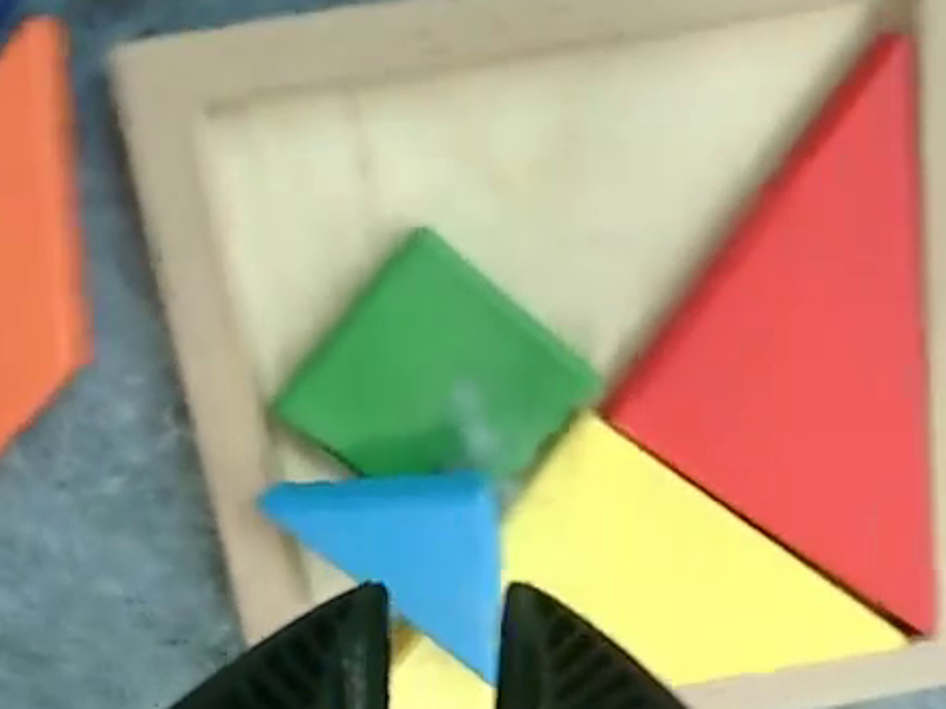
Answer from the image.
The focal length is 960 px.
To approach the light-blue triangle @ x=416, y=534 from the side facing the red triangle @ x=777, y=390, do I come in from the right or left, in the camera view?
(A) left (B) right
(B)

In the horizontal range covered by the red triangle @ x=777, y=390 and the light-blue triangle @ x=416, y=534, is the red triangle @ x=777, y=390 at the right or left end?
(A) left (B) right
(B)

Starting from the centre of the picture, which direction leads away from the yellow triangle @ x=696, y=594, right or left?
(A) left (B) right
(A)

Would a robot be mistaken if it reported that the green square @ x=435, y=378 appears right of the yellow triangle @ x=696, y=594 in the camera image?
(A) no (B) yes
(B)

